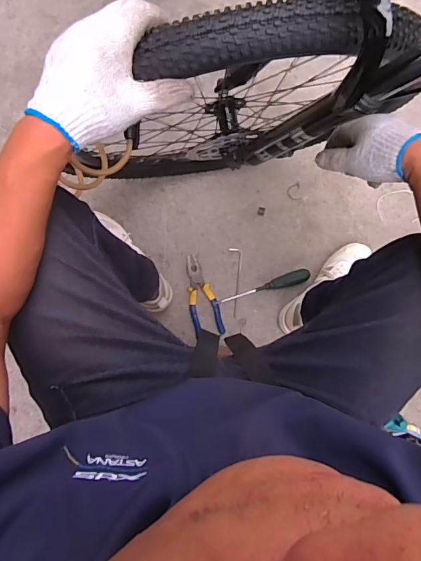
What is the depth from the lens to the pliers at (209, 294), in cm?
94.2
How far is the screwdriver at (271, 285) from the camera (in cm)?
97.6
